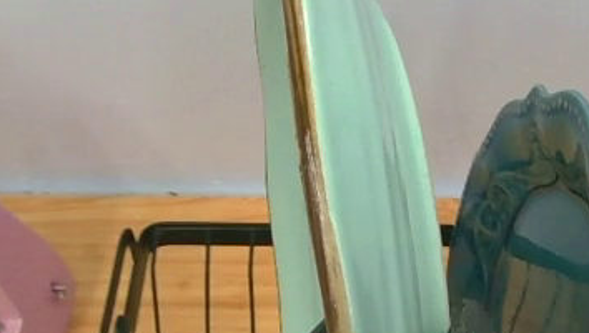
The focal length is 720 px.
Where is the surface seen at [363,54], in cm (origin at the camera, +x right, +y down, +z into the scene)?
(1.2, -1.9, 12.3)

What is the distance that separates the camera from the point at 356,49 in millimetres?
121

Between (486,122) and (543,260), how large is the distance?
37.4 cm

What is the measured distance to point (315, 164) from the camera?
107mm

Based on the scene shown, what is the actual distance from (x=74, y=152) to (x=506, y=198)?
48.0 cm

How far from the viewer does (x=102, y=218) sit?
690 millimetres

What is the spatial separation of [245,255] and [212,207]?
67 mm

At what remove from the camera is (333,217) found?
0.11 metres

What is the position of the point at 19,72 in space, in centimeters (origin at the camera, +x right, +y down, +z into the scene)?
(-20.9, -7.2, 62.0)

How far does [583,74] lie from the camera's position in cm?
58.2

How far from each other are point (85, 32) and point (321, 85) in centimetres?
50.8

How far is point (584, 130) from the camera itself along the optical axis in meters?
0.21

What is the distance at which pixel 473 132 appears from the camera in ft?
2.10

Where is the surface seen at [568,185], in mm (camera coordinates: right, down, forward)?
(96, 6, 237)

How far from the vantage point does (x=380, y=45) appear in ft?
0.44

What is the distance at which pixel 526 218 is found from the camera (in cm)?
28.6
